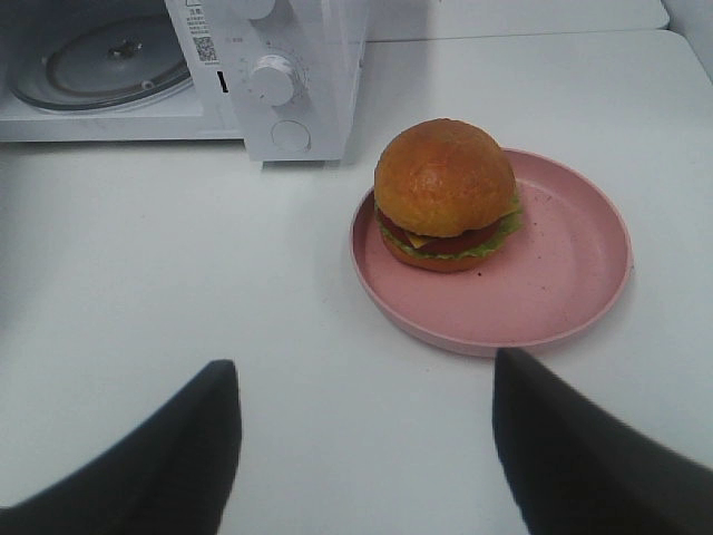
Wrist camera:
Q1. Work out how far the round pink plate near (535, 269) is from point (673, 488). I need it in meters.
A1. 0.383

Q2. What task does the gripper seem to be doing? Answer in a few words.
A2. Possibly handling a burger near a microwave

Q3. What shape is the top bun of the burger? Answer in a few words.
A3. Rounded, like a dome

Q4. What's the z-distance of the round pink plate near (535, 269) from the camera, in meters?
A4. 0.441

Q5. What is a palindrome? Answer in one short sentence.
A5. A palindrome is a word or phrase that reads the same forwards and backwards.

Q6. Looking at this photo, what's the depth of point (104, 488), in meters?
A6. 0.075

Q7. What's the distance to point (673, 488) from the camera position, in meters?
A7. 0.072

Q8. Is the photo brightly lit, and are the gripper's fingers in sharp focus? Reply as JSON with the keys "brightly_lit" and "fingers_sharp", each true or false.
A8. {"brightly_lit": true, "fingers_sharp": false}

